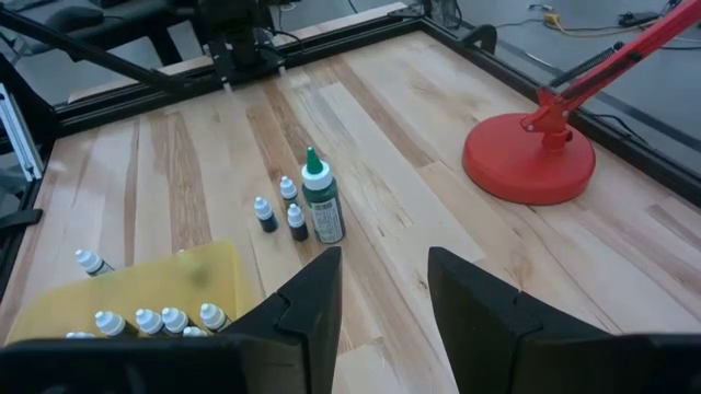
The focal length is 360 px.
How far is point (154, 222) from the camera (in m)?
0.447
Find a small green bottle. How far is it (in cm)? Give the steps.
Pixel: (320, 187)
Endpoints: (304, 198), (338, 191)
Size in pixels = √((338 − 304)² + (198 − 191)²) = 35 px
Physical size ≈ 3.3 cm
Depth = focal length × physical size / size in pixels = 360 × 3.3 / 35 = 33.9 cm
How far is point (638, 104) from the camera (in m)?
1.912
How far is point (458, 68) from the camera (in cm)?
62.4
